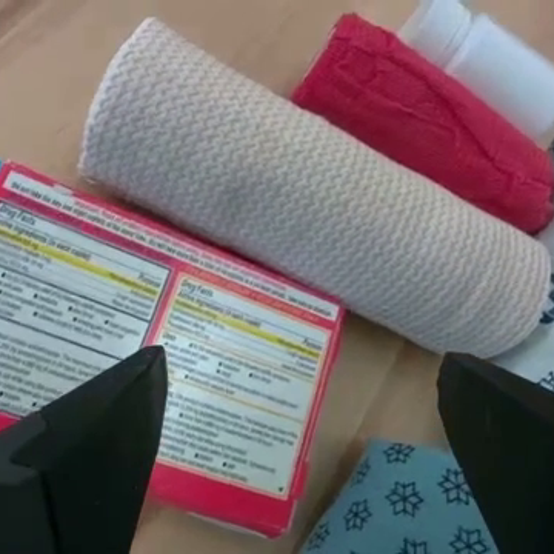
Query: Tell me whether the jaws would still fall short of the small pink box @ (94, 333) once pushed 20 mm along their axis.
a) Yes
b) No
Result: a)
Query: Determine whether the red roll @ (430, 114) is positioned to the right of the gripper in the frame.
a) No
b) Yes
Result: b)
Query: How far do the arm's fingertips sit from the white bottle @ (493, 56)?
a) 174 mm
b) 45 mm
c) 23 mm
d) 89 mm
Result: a)
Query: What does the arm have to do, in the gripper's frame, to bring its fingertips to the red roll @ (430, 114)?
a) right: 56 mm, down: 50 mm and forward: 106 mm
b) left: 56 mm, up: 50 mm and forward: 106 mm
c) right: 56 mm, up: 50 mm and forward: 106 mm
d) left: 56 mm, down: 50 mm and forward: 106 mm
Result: c)
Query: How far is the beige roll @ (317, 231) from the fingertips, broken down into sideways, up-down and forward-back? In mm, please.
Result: right: 8 mm, up: 17 mm and forward: 53 mm
